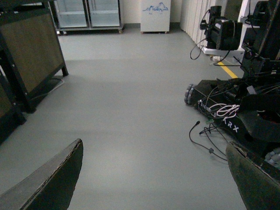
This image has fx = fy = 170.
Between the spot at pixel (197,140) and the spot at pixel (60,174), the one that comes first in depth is the spot at pixel (60,174).
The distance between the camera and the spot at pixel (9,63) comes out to 1074 millimeters.
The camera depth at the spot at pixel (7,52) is 1059 millimeters.
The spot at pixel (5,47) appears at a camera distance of 1051 millimeters.
